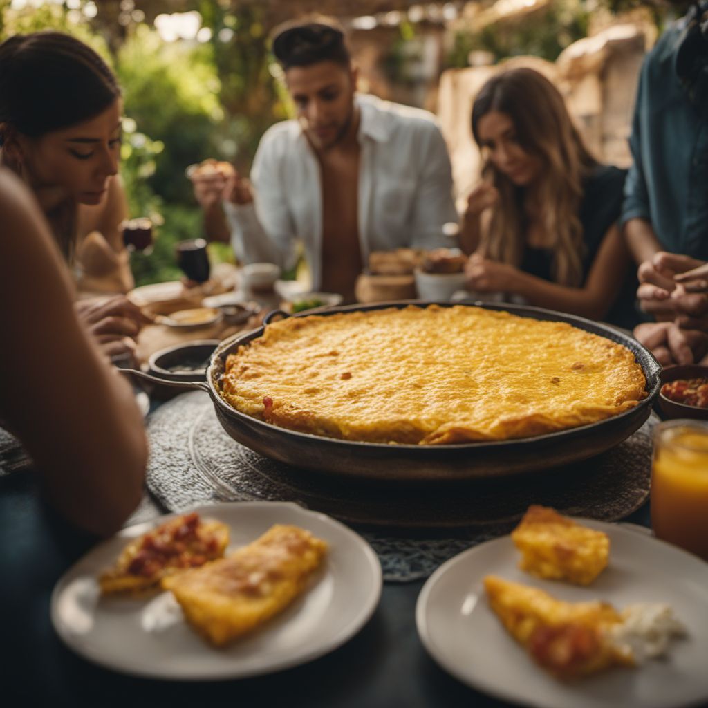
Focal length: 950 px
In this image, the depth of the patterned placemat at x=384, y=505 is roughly 0.719 m.
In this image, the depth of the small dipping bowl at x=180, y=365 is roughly 0.926 m.
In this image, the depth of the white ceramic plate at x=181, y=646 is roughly 0.570 m.
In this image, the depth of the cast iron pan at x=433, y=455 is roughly 0.667 m.
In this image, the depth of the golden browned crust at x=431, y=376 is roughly 0.836 m.
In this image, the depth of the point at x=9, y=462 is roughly 0.771 m.
